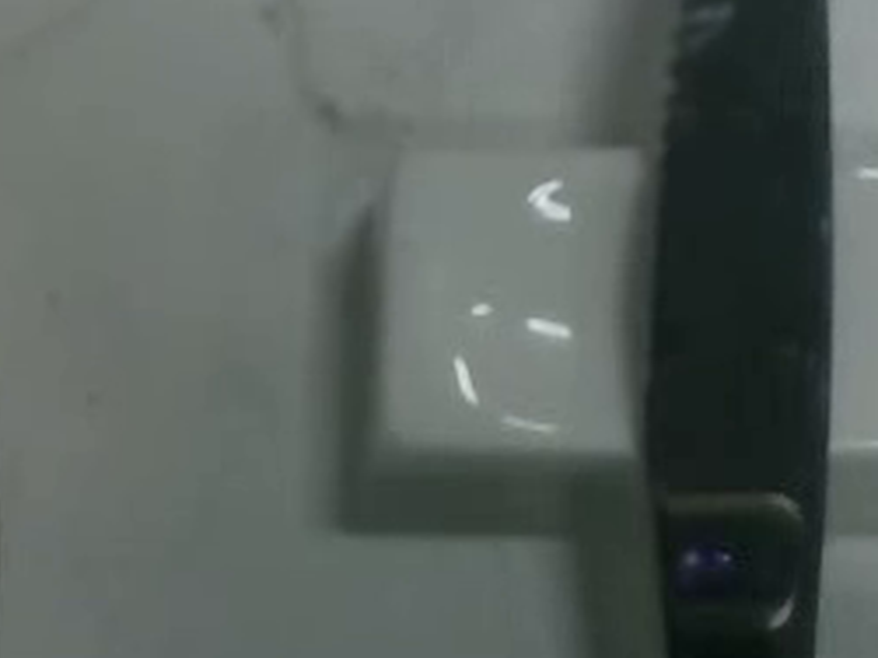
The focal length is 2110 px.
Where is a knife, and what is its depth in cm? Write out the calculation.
Position in the image: (746, 173)
Edge pixels: (645, 420), (826, 424)
Apparent size = √((826 − 645)² + (424 − 420)²) = 181 px
Actual size ≈ 1.6 cm
Distance from the camera = focal length × actual size / apparent size = 2110 × 1.6 / 181 = 18.7 cm
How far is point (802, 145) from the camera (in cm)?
19.3
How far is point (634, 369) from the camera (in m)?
0.194
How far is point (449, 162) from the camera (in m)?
0.198
